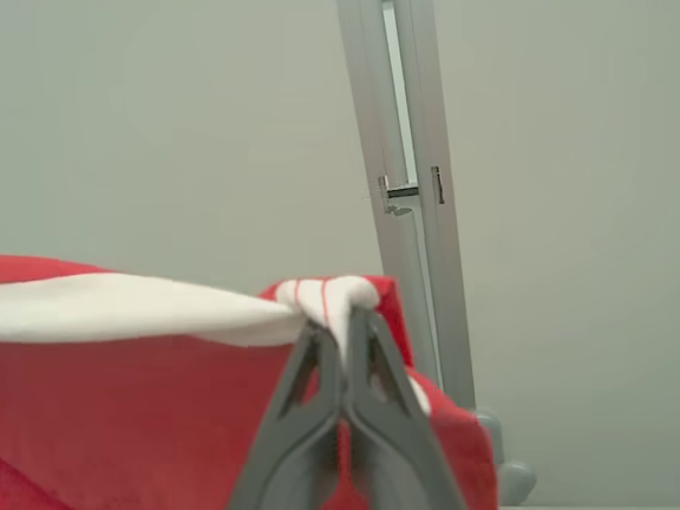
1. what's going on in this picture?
a grey gripper is holding up a red and white cloth in front of pale panels with a grey metal-looking frame between them.
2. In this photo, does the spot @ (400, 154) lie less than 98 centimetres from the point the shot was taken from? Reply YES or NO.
YES
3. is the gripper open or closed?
closed on some fabric
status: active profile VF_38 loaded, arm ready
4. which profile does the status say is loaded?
the loaded profile is VF_38.
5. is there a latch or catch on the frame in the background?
yes, there's a small latch-like piece on the grey frame.
